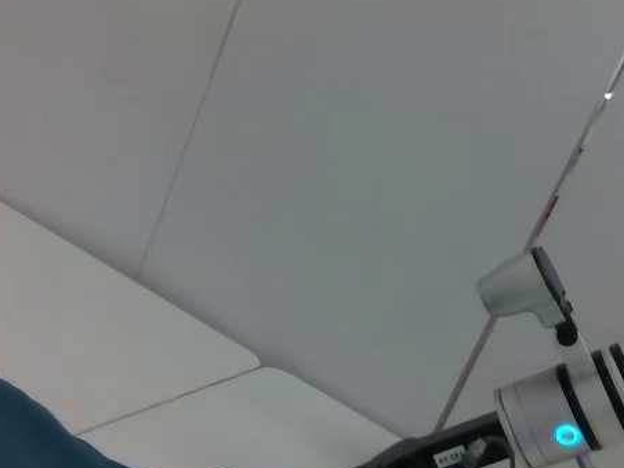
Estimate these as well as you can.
The estimated depth of the surface at (x=305, y=332) from the camera is 90 cm.
Between the surface at (x=156, y=97) and the surface at (x=530, y=396), the one closer to the camera is the surface at (x=530, y=396).
Between the surface at (x=100, y=177) and the surface at (x=613, y=61), the greater distance from the camera belongs to the surface at (x=100, y=177).
The distance from the camera to the surface at (x=530, y=104) is 79 cm.
The surface at (x=127, y=20) is at a depth of 97 cm.
Measured point to point, the surface at (x=127, y=20) and the surface at (x=100, y=177) are 18 cm apart.
